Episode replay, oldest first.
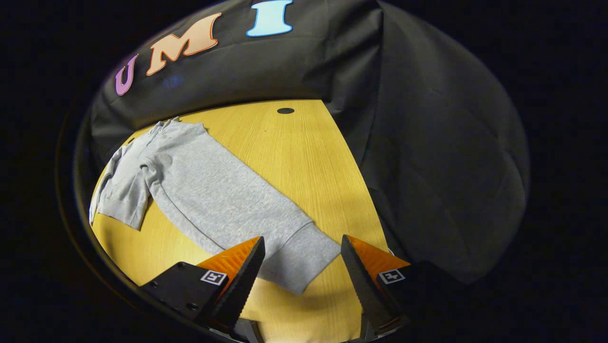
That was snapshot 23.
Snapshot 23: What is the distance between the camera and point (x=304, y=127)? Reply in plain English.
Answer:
Measured from the camera, point (x=304, y=127) is 381 mm away.
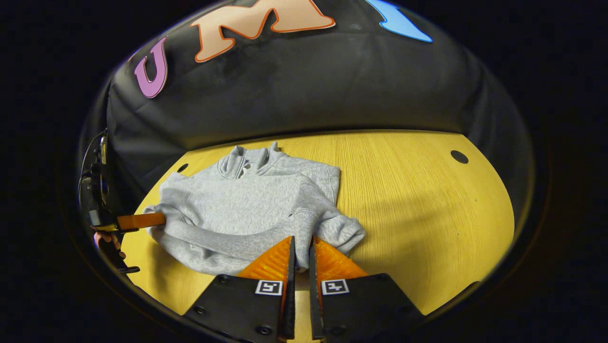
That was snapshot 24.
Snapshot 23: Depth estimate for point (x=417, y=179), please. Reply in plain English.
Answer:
Seen from the camera, point (x=417, y=179) lies at a depth of 468 mm.
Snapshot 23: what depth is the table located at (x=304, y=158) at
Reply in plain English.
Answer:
Along the camera's viewing axis, the table located at (x=304, y=158) is 295 mm out.
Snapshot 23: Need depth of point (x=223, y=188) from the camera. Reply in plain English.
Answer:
The photo places point (x=223, y=188) at a depth of 230 mm.
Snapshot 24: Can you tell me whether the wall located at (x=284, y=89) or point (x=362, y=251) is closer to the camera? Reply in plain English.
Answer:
Of the wall located at (x=284, y=89) and point (x=362, y=251), the camera is closer to point (x=362, y=251).
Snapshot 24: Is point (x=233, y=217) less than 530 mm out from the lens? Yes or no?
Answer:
yes
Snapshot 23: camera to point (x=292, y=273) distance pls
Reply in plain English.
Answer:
The photo places point (x=292, y=273) at a depth of 146 mm.
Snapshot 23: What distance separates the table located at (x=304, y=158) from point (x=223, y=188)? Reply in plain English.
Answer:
The straight-line distance between the table located at (x=304, y=158) and point (x=223, y=188) is 164 mm.
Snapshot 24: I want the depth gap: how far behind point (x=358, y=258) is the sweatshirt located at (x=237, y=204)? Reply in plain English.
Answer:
The depth of the sweatshirt located at (x=237, y=204) exceeds that of point (x=358, y=258) by 89 mm.
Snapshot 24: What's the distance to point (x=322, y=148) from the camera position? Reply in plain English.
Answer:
Along the camera's viewing axis, point (x=322, y=148) is 330 mm out.
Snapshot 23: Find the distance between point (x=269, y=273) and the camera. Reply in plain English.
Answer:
The range from the camera to point (x=269, y=273) is 142 mm.
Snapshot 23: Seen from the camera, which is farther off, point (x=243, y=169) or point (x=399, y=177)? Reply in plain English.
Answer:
Depth comparison of point (x=243, y=169) and point (x=399, y=177): the farther is point (x=399, y=177).
